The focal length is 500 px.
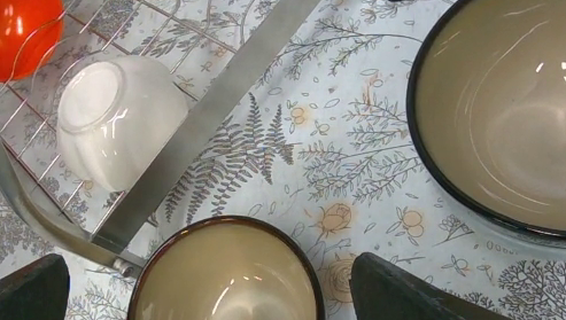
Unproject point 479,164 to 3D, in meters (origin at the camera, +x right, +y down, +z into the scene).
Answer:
(0.089, 0.003, 0.243)

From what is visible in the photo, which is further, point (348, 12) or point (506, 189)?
point (348, 12)

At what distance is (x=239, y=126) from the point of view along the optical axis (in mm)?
369

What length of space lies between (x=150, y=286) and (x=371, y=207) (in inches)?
5.54

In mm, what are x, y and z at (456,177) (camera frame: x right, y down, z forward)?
(70, 8, 217)

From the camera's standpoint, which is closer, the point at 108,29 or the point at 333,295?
the point at 333,295

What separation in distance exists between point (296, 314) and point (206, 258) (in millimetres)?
62

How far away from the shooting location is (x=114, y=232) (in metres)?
0.290

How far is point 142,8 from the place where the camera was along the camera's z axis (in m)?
0.460

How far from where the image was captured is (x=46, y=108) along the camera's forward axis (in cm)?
45.2

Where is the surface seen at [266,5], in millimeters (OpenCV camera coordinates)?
(-15, -123, 409)

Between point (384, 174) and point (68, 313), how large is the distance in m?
0.249

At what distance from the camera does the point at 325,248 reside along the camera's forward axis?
31.0cm

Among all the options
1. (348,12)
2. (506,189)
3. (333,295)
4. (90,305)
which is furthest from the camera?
(348,12)

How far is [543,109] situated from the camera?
0.262m

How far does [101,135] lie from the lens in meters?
0.296

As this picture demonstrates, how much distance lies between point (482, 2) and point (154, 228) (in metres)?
0.247

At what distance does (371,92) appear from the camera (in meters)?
0.345

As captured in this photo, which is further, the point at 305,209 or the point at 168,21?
the point at 168,21

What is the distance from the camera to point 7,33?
415 mm

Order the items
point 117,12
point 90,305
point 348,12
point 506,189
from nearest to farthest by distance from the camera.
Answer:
point 506,189 < point 90,305 < point 348,12 < point 117,12

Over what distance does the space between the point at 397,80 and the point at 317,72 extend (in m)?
0.056

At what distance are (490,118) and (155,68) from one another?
204 millimetres
